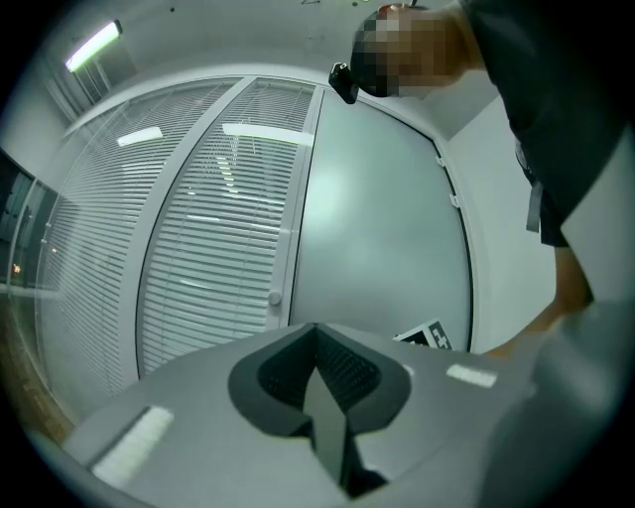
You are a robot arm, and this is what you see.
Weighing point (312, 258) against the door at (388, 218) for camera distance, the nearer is point (312, 258).
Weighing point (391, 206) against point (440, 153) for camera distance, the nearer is point (391, 206).
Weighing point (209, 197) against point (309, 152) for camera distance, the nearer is point (209, 197).
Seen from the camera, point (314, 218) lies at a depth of 447 millimetres.
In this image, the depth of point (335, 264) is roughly 428 millimetres.
